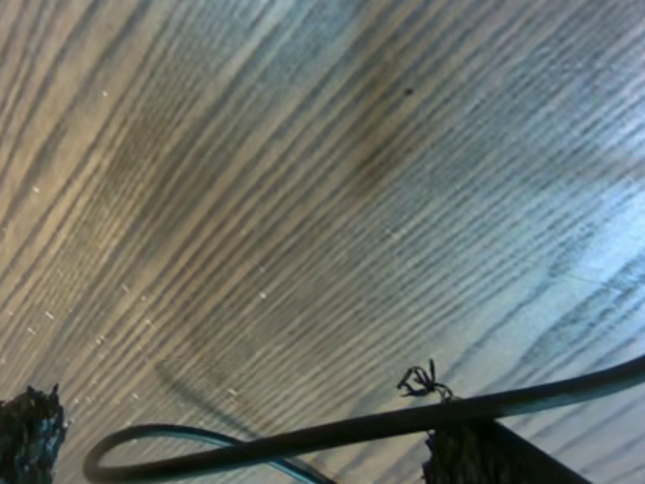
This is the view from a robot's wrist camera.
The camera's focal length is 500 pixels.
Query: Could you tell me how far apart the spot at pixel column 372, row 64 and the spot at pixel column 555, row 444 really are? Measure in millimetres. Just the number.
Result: 126
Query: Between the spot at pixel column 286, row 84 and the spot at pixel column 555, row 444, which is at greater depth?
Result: spot at pixel column 555, row 444
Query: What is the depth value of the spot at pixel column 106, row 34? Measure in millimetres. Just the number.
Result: 120
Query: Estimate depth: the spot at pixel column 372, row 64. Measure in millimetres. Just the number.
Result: 118
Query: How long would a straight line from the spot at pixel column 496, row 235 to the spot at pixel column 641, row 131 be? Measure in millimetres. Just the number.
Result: 37
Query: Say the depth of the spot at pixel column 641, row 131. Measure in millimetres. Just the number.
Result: 119
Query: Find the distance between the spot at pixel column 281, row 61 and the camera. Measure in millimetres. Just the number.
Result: 119
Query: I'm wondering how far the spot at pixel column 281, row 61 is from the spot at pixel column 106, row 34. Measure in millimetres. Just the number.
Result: 45
